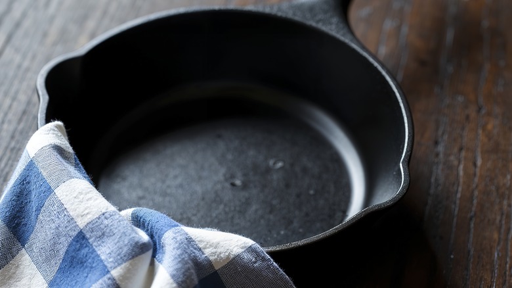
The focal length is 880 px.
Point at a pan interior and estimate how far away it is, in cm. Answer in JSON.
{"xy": [233, 163], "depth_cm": 51.9}
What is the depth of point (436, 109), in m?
0.550
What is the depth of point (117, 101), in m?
0.547
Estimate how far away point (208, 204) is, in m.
0.491
